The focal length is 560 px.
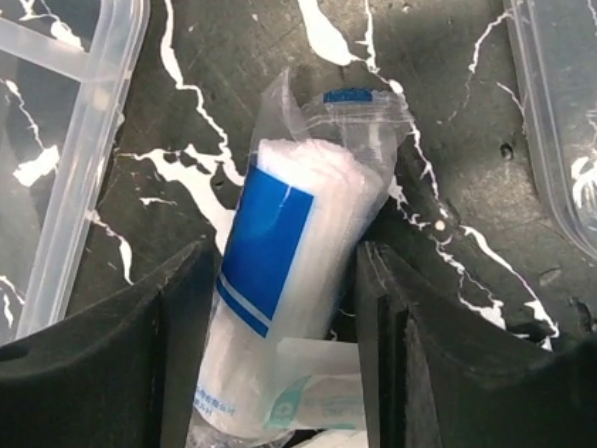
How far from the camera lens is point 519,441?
0.162 feet

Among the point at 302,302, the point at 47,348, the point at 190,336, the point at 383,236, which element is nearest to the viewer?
the point at 47,348

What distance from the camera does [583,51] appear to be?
138 mm

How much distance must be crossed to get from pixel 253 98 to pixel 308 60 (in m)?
0.019

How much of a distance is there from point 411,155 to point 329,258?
40 mm

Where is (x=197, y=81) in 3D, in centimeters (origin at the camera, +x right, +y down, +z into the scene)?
(-2.9, -4.1, 15.8)

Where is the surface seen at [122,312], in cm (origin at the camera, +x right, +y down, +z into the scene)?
(-2.9, 1.4, 9.3)

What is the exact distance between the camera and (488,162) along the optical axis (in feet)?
0.497

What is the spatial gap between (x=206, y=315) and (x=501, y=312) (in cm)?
8.6

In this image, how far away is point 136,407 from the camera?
8.3 centimetres

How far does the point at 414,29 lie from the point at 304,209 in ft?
0.188

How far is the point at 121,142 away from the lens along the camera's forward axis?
0.168 meters

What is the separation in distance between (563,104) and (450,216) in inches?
1.67

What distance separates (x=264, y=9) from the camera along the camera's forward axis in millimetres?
149

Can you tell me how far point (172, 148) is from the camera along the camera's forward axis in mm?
166

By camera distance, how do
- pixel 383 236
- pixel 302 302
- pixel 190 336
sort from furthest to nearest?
pixel 383 236 → pixel 302 302 → pixel 190 336

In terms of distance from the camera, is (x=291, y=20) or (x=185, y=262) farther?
(x=291, y=20)

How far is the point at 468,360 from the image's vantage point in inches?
2.73

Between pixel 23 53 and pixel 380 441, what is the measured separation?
0.145 meters

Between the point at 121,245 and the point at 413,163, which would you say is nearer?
the point at 413,163

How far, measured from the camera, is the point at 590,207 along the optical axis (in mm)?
149

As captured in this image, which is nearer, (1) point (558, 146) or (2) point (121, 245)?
(1) point (558, 146)

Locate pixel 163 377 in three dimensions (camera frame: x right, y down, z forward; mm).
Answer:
(-23, 26, 97)
